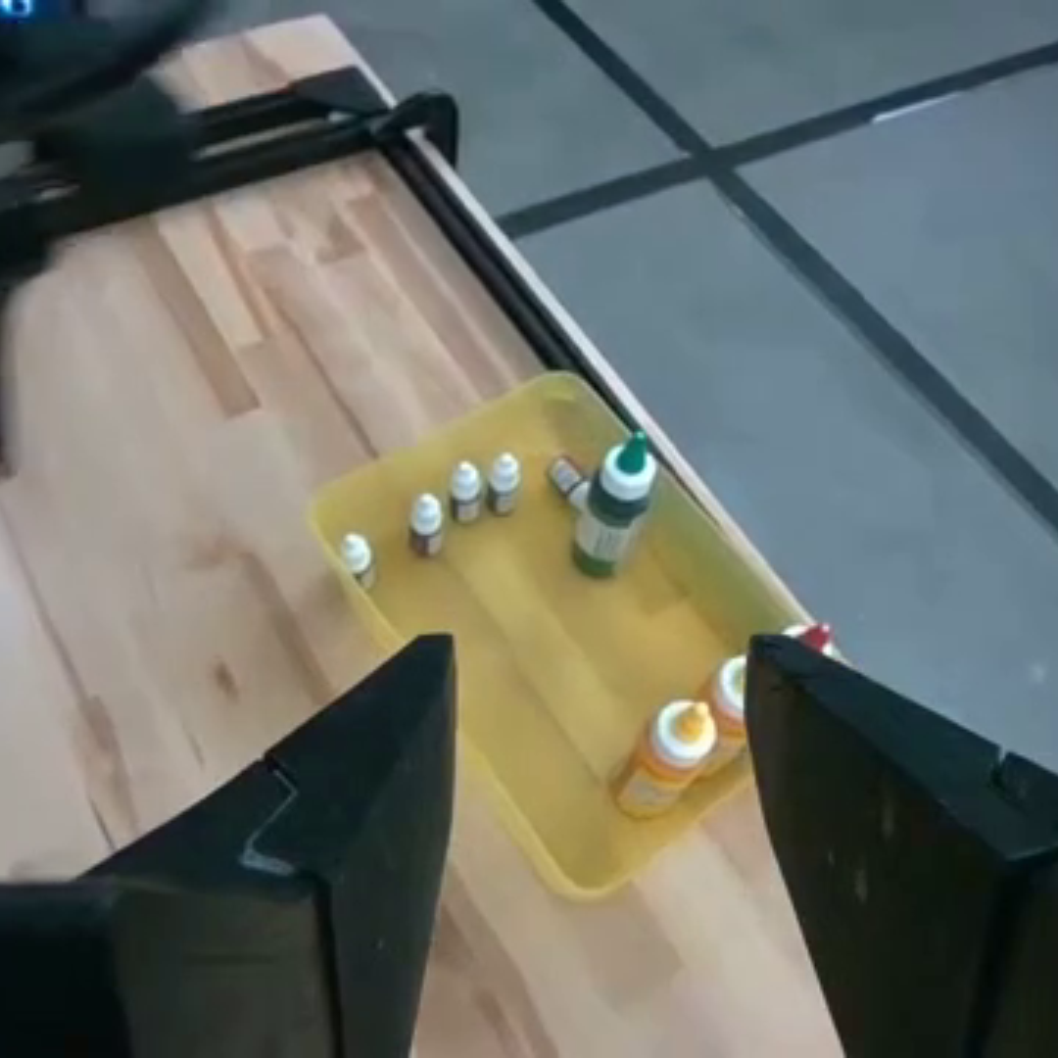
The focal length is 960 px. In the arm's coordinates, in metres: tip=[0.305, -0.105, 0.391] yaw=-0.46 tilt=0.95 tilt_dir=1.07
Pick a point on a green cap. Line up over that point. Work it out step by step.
Green cap: pixel (630, 459)
Going straight down, the gripper lands at: (500, 1039)
Offset right in the picture ≈ 0.058 m
Offset up in the picture ≈ 0.261 m
Picture right, in the arm's axes = (cos(yaw), sin(yaw)) = (cos(-0.46), sin(-0.46)) = (0.896, -0.444)
Picture up, in the arm's axes = (-sin(yaw), cos(yaw)) = (0.444, 0.896)
Move = offset right × picture right + offset up × picture up = 0.058 × (0.896, -0.444) + 0.261 × (0.444, 0.896) = (0.168, 0.208) m
Goal = tip + move = (0.305, -0.105) + (0.168, 0.208) = (0.473, 0.103) m
Length of the move = √(0.168² + 0.208²) = 0.267 m
Lined up before the move (within 0.02 m)? 0.267 ≥ 0.02, so no
